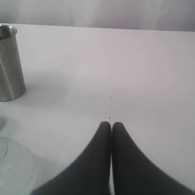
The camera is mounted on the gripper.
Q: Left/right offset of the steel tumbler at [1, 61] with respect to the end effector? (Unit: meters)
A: It comes to 0.173 m left.
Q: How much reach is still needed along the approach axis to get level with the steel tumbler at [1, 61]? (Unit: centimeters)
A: It's 22.5 cm.
